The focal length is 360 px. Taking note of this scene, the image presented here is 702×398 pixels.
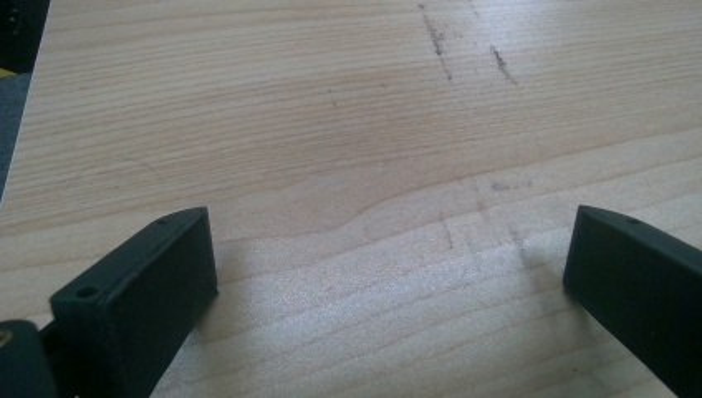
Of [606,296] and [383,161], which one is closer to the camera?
[606,296]

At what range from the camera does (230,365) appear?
0.09 metres

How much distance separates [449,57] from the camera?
5.27 inches

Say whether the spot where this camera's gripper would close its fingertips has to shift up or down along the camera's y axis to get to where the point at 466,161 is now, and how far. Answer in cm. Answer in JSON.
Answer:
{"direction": "up", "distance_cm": 1.9}

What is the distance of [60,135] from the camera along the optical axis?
12.0 cm

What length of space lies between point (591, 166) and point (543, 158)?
0.01 m

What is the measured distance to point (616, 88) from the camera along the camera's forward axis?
0.13 metres

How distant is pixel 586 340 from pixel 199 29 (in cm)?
16.6

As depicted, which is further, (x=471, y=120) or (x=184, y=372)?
(x=471, y=120)

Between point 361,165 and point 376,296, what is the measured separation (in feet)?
0.13

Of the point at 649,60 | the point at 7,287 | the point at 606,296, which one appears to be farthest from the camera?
the point at 649,60

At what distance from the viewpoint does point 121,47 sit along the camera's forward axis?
0.14m

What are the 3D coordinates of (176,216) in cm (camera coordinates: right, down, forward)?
(-3.9, 0.4, 7.9)

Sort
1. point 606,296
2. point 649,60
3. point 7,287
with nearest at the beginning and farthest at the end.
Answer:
point 606,296, point 7,287, point 649,60

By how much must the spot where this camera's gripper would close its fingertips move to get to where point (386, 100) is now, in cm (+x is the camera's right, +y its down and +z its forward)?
(0.2, -4.2, 1.2)

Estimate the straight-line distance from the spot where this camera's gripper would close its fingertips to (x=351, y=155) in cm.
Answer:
2.4

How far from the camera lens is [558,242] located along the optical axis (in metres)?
0.10

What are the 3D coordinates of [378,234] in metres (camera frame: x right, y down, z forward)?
(0.007, 0.010, 0.103)

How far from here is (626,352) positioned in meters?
0.09

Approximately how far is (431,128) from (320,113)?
0.04m

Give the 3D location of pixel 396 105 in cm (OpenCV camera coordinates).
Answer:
(1.5, -3.2, 12.4)

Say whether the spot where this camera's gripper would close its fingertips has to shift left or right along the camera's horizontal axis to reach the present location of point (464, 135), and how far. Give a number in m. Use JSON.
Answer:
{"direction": "right", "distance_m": 0.027}

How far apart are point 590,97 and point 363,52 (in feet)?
0.27

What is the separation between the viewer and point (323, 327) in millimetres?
92

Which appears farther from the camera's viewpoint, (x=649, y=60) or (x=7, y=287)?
(x=649, y=60)

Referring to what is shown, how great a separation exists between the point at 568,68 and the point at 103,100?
0.551ft

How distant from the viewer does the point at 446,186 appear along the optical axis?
0.360ft
